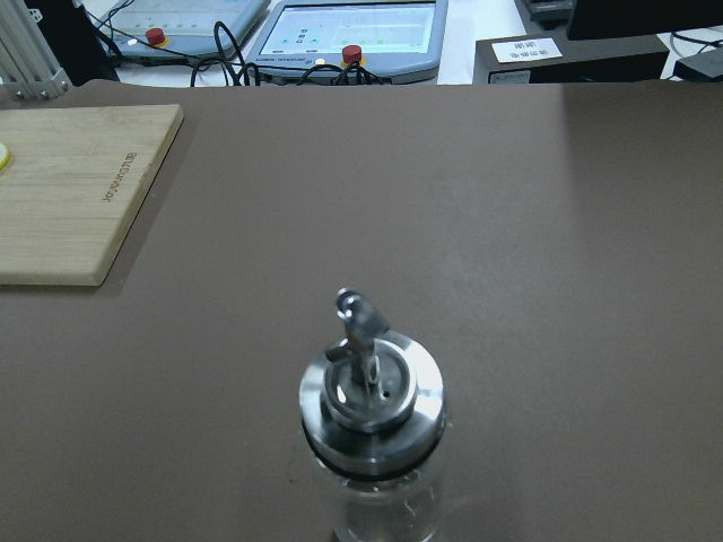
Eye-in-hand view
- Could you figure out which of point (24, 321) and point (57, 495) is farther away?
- Point (24, 321)
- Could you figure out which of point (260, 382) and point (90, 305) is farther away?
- Point (90, 305)
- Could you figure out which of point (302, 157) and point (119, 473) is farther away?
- Point (302, 157)
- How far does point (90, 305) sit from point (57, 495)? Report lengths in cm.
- 15.2 cm
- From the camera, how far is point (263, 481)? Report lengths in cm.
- 32.7 cm
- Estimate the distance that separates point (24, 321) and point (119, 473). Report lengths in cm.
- 17.1 cm
